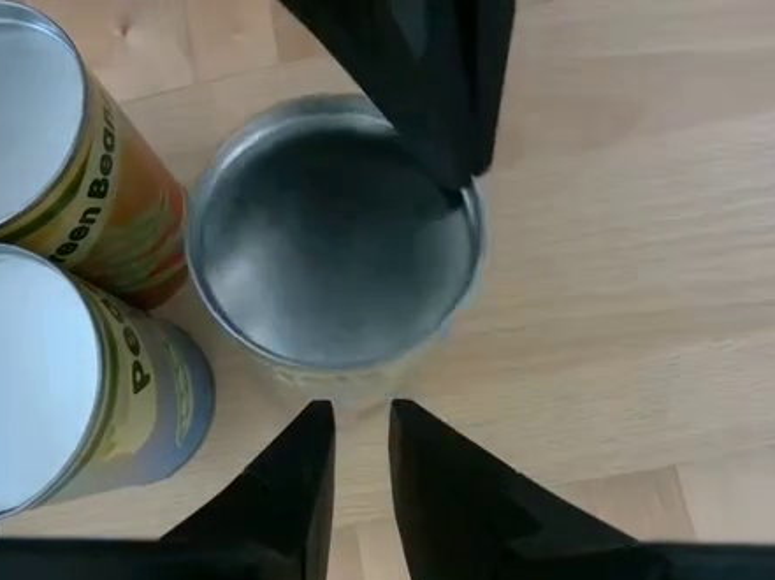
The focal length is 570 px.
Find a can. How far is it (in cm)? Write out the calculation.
Pixel: (2, 155)
Endpoints: (1, 242), (67, 36)
Span in the image = sqrt((67 - 1)^2 + (242 - 36)^2) = 216 px
Real span ≈ 5.7 cm
Depth = focal length * real span / span in the image = 570 * 5.7 / 216 = 15.0 cm
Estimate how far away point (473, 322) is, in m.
0.222
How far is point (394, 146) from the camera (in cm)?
13.9
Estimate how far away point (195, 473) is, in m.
0.222
